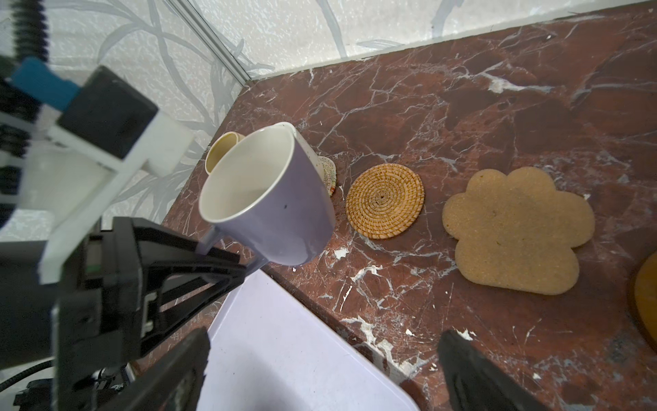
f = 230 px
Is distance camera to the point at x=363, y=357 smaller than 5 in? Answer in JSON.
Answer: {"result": false}
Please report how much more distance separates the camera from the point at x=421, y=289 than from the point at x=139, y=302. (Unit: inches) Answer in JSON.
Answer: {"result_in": 5.5}
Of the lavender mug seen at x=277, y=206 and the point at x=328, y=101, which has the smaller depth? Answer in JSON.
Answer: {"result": "lavender mug seen at x=277, y=206"}
